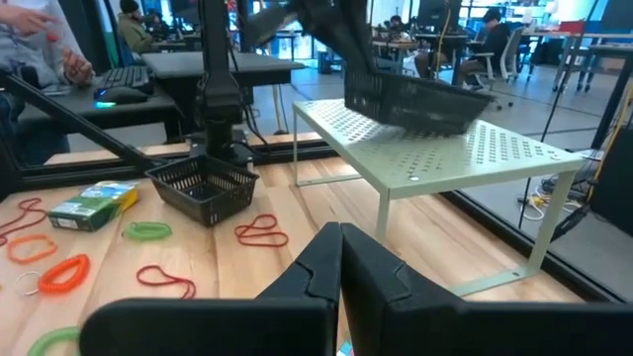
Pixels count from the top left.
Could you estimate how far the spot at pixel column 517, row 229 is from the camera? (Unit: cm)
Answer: About 44.0 cm
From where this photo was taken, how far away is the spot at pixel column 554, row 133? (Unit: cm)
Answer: About 345.1 cm
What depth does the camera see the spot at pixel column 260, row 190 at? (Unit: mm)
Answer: About 579 mm
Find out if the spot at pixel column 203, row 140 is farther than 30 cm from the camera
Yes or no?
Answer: Yes
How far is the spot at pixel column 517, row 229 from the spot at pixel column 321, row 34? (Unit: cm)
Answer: About 36.9 cm
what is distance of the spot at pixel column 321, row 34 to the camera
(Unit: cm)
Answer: About 31.6 cm
